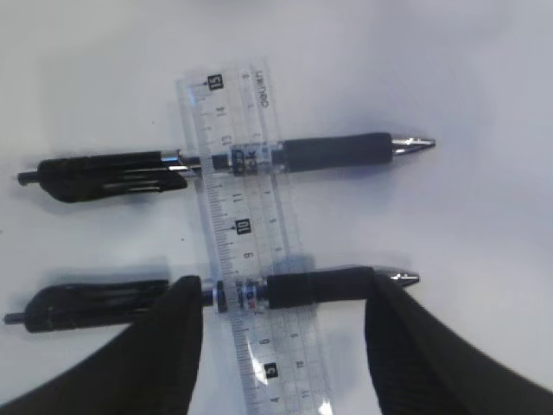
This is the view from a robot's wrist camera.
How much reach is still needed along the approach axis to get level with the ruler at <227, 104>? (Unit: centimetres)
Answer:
approx. 4.7 cm
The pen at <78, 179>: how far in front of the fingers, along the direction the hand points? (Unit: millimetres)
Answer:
approx. 39 mm
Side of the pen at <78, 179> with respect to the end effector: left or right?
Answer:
left
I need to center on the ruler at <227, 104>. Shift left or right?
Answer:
left
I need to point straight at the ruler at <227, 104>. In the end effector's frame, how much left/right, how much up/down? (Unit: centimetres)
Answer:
left 2.0 cm and up 4.9 cm
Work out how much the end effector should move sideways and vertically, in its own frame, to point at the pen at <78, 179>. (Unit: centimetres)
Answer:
left 7.2 cm and up 2.4 cm
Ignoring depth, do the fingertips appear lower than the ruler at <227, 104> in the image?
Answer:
yes
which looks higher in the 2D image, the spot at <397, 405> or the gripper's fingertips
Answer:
the gripper's fingertips
